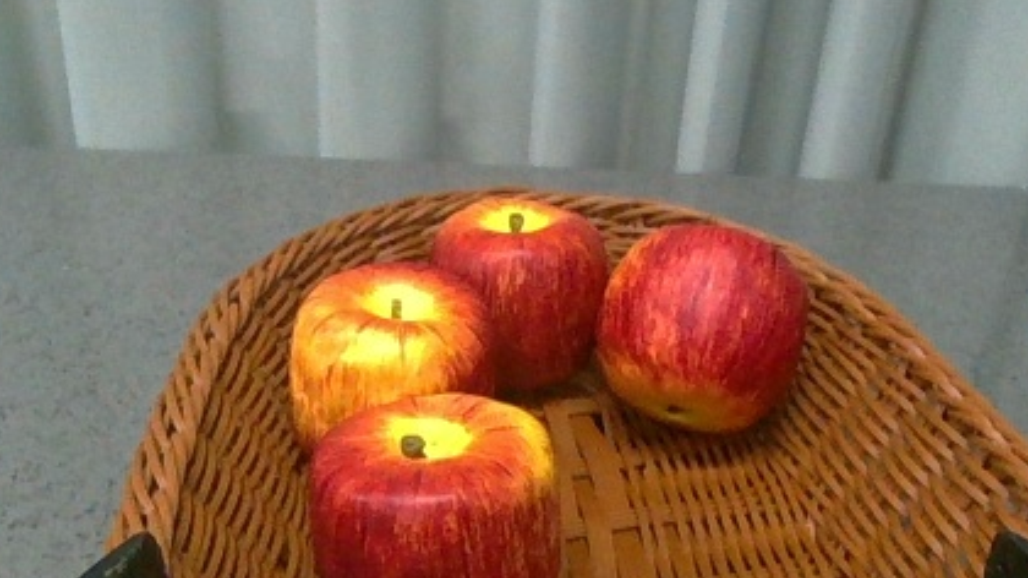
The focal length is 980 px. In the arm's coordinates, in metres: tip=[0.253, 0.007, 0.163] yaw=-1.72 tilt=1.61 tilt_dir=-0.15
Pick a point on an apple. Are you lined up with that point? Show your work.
Apple: pixel (432, 488)
Spot straight below the gripper: below the picture
Offset right in the picture ≈ -0.016 m
Offset up in the picture ≈ 0.113 m
Picture right, in the arm's axes = (cos(yaw), sin(yaw)) = (cos(-1.72), sin(-1.72)) = (-0.149, -0.989)
Picture up, in the arm's axes = (-sin(yaw), cos(yaw)) = (0.989, -0.149)
Move = offset right × picture right + offset up × picture up = -0.016 × (-0.149, -0.989) + 0.113 × (0.989, -0.149) = (0.114, -0.001) m
Target = tip + move = (0.253, 0.007) + (0.114, -0.001) = (0.367, 0.006) m
Length of the move = √(0.114² + (-0.001)²) = 0.114 m
Lined up (within 0.02 m)? 0.114 ≥ 0.02, so no
